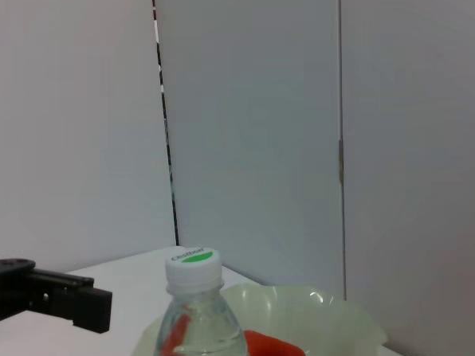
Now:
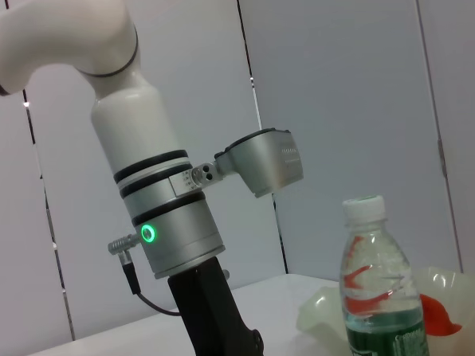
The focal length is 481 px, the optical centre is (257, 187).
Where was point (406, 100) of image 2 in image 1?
[312, 85]
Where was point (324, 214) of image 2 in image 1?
[218, 191]
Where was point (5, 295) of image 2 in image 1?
out of view
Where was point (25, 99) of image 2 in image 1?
out of view
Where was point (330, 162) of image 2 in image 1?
[229, 136]
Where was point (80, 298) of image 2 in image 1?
out of view
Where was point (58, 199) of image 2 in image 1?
out of view
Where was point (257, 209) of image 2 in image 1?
[148, 172]
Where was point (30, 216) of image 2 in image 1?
out of view
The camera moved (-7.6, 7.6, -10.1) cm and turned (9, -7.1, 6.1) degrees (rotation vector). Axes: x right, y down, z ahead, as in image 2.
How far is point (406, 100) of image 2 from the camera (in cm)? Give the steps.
Match in image 1: (312, 85)
Lens distortion: small
With the camera's turn undone = (312, 85) rotated by (-9, 7.1, -6.1) degrees = (364, 152)
Parallax in y = 152 − 100 = 52 px
Pixels from centre = 152 − 187 = -35 px
Depth = (focal length × move down − pixels from centre × move ahead) ÷ parallax = (481 × 7.6 − (-35) × (-10.1)) ÷ 52 = (3655.6 − 353.5) ÷ 52 = 3302.1 ÷ 52 = 63.5 cm
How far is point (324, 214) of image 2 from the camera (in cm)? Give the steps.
Match in image 1: (218, 191)
Lens distortion: small
With the camera's turn undone = (218, 191) rotated by (-9, 7.1, -6.1) degrees = (282, 268)
Parallax in y = 268 − 214 = 54 px
Pixels from centre = 268 − 187 = 81 px
Depth = (focal length × move down − pixels from centre × move ahead) ÷ parallax = (481 × 7.6 − 81 × (-10.1)) ÷ 54 = (3655.6 − (-818.1)) ÷ 54 = 4473.7 ÷ 54 = 82.8 cm
